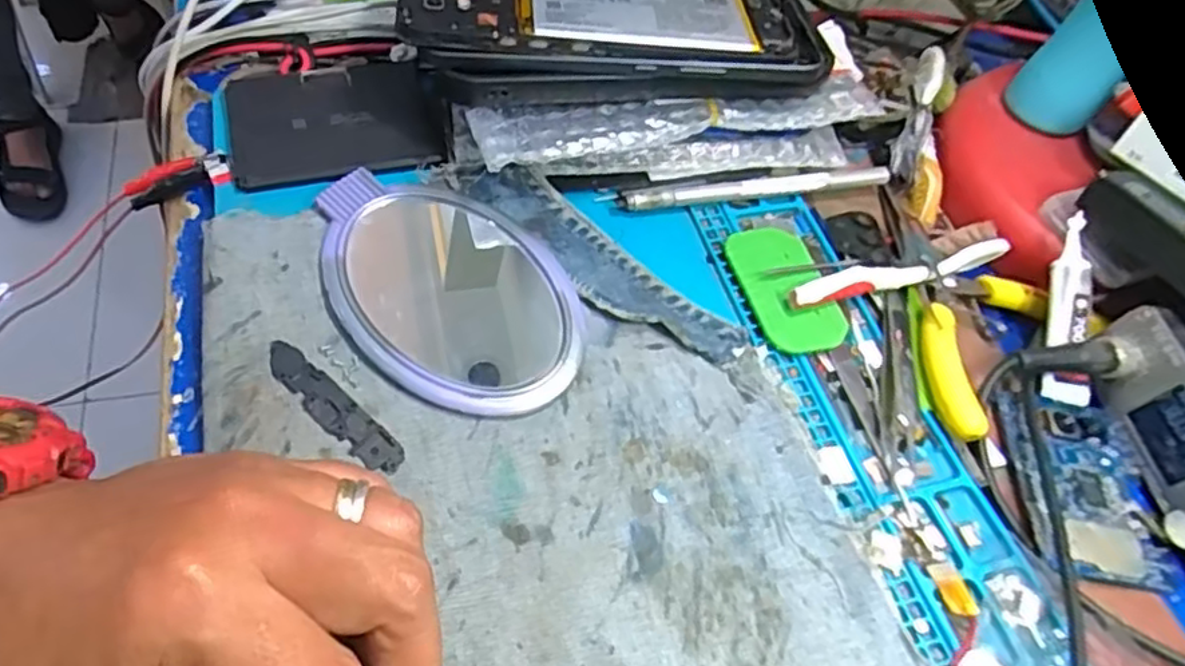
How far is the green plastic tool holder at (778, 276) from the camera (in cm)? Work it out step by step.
Edge pixels: (752, 228), (817, 353)
Actual size ~ 5.7 cm
Size in the image = sqrt((817 - 752)**2 + (353 - 228)**2) = 141 px
Focal length ~ 760 px
Depth = focal length * actual size / size in the image = 760 * 5.7 / 141 = 30.7 cm
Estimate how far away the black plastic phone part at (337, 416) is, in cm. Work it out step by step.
Edge pixels: (269, 348), (398, 470)
Actual size ~ 6.1 cm
Size in the image = sqrt((398 - 269)**2 + (470 - 348)**2) = 178 px
Depth = focal length * actual size / size in the image = 760 * 6.1 / 178 = 26.0 cm
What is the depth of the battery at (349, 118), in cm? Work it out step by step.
Edge pixels: (228, 138), (448, 110)
Actual size ~ 9.9 cm
Size in the image = sqrt((448 - 228)**2 + (138 - 110)**2) = 222 px
Depth = focal length * actual size / size in the image = 760 * 9.9 / 222 = 33.9 cm
